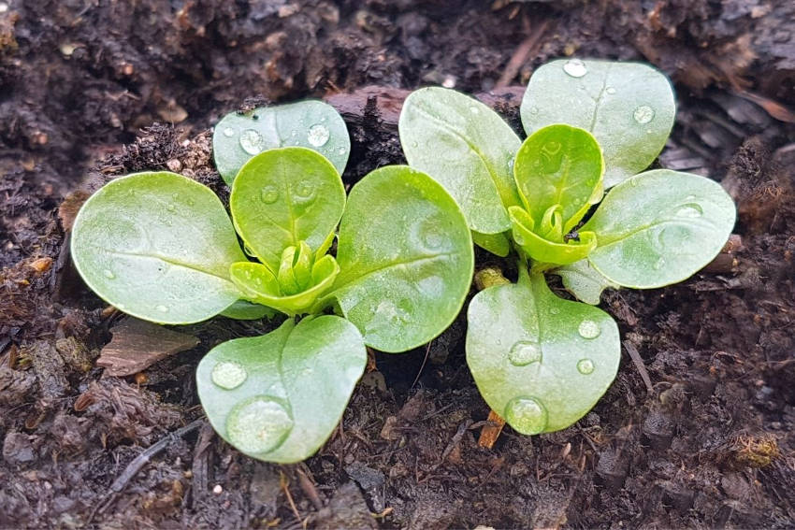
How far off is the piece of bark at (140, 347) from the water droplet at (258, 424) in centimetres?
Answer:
2.3 cm.
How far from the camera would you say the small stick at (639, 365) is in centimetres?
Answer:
12.3 cm.
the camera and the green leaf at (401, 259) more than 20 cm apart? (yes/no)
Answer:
No.
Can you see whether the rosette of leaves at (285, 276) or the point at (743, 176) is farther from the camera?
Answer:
The point at (743, 176).
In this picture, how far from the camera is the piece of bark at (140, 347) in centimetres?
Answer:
11.8 cm.
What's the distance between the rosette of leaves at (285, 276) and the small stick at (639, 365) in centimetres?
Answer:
4.5 cm.
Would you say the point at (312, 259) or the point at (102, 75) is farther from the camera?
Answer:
The point at (102, 75).
